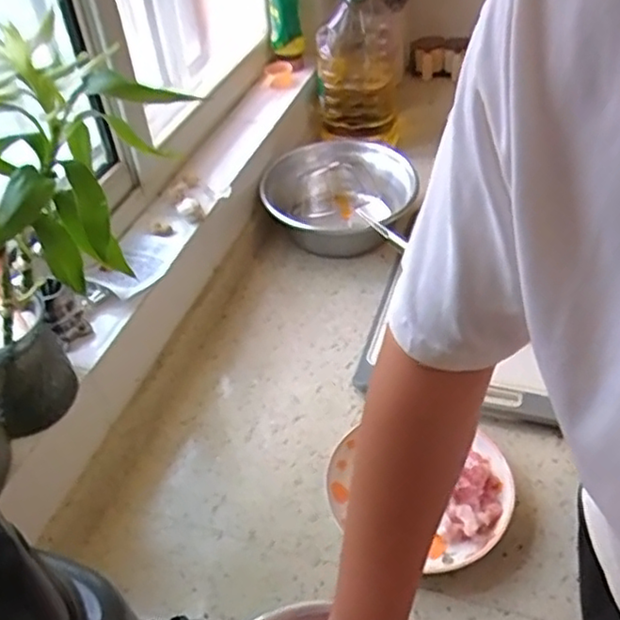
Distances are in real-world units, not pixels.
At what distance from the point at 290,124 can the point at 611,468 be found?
36.71 inches

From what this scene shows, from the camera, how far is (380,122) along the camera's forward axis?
1238 mm

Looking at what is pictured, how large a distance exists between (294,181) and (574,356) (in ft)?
2.697

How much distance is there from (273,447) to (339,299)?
0.905ft

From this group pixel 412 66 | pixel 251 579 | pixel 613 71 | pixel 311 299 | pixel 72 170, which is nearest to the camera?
pixel 613 71

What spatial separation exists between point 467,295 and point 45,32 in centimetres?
38.5

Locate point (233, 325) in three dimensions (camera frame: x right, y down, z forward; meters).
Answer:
(-0.112, 0.022, 0.970)

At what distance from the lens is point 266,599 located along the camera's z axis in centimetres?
67.8

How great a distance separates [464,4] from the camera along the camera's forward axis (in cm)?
156.4

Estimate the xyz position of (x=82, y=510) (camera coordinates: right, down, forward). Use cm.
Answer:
(-25.0, 22.0, 73.0)

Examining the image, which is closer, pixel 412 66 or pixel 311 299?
pixel 311 299

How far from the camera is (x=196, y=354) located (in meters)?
0.919

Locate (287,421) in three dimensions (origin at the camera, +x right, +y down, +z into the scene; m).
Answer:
(-0.029, 0.140, 0.839)

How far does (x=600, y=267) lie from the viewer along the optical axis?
12.59 inches

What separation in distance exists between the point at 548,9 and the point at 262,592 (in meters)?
0.600

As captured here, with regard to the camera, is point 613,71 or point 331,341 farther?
point 331,341

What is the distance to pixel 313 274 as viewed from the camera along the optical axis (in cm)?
104.8

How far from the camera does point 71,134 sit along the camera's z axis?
57.0 centimetres

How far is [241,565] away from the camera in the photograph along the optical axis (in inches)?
27.96

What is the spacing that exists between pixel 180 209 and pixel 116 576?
468 millimetres

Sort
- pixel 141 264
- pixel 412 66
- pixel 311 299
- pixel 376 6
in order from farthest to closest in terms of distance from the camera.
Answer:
pixel 412 66 > pixel 376 6 > pixel 311 299 > pixel 141 264

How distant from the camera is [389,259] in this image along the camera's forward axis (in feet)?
3.433

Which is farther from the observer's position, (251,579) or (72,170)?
(251,579)
